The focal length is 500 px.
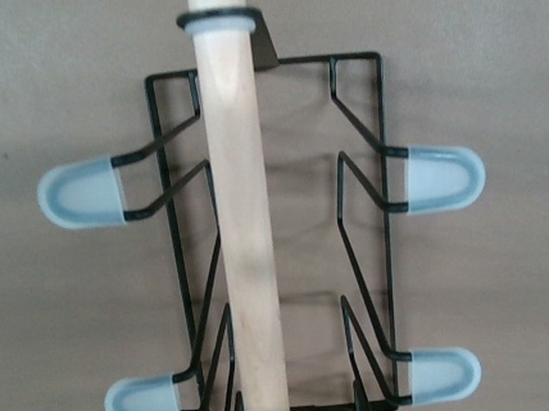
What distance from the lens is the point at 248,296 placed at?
128 mm

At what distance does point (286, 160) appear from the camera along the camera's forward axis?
29.6 centimetres

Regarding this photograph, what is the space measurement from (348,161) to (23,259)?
21.1 centimetres

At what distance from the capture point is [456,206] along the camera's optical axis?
5.97 inches

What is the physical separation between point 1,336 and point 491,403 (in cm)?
33.3

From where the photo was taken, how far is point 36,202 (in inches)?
12.15

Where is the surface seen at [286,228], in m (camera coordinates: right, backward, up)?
(0.008, -0.305, -0.015)

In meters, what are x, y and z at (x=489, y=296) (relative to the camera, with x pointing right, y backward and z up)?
(0.138, -0.308, -0.058)

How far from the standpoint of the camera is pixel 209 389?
32.3 centimetres

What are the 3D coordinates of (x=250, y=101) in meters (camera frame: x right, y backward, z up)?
(-0.006, -0.122, 0.025)

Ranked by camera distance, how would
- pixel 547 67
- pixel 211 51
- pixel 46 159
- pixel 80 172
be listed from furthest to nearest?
pixel 46 159
pixel 547 67
pixel 80 172
pixel 211 51

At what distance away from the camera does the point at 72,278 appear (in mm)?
318

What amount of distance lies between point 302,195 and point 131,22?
135mm

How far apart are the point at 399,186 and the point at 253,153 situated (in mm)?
190

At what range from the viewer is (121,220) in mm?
152

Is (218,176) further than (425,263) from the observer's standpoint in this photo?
No

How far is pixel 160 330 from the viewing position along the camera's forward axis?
0.323 m

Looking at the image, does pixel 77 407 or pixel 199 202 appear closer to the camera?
pixel 199 202

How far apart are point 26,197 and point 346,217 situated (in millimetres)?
195

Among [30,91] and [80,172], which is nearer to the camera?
[80,172]

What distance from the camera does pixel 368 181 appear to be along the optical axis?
29.4cm

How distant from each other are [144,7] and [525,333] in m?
0.305

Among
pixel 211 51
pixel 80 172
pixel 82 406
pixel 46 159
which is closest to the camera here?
pixel 211 51
